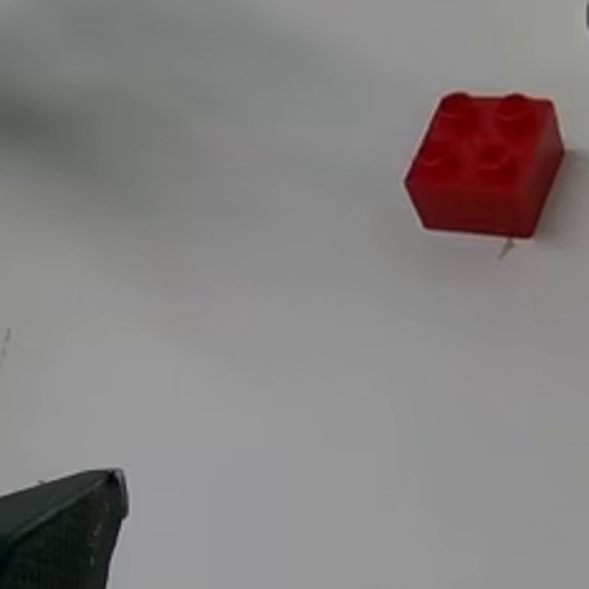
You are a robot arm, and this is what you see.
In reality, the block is 0.037 m wide.
